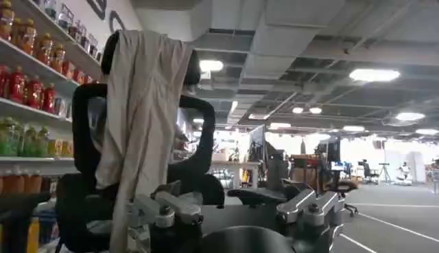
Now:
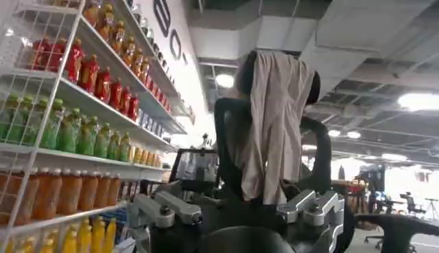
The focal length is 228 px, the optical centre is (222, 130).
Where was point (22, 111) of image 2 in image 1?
out of view
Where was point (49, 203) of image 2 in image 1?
out of view
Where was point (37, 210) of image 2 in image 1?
out of view
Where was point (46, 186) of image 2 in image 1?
out of view
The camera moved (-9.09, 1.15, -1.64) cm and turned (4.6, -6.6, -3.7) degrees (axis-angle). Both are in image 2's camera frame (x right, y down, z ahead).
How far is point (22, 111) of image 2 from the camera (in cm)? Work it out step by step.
Match in image 1: out of view, so can't triangulate
Depth ≈ 76.9 cm
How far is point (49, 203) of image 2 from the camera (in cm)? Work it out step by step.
Match in image 1: out of view, so can't triangulate
Depth ≈ 83.6 cm
